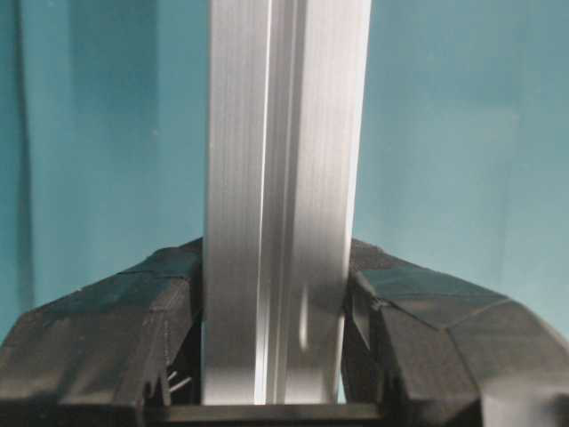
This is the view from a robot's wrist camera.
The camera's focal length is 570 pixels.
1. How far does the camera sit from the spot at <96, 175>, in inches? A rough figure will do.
Depth: 13 in.
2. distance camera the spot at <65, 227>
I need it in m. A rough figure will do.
0.34 m or so.
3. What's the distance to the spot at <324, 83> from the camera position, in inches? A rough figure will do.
About 4 in from the camera.
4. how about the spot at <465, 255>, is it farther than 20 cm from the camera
yes
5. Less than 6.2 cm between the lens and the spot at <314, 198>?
no
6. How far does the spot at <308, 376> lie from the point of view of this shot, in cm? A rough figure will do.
Around 12 cm.
